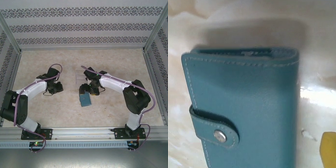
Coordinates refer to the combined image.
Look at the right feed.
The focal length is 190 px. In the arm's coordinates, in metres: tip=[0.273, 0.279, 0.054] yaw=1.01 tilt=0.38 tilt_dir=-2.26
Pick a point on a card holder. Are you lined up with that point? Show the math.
Card holder: pixel (247, 111)
Spot straight below the gripper: (253, 118)
Offset right in the image ≈ -0.004 m
Offset up in the image ≈ 0.004 m
Image right, in the arm's axes = (cos(yaw), sin(yaw)) = (cos(1.01), sin(1.01)) = (0.532, 0.847)
Image up, in the arm's axes = (-sin(yaw), cos(yaw)) = (-0.847, 0.532)
Move = offset right * image right + offset up * image up = -0.004 * (0.532, 0.847) + 0.004 * (-0.847, 0.532) = (-0.006, -0.001) m
Target = tip + move = (0.273, 0.279) + (-0.006, -0.001) = (0.267, 0.278) m
Distance to move = sqrt((-0.006)^2 + (-0.001)^2) = 0.006 m
Lined up (within 0.02 m)? 0.006 < 0.02, so yes
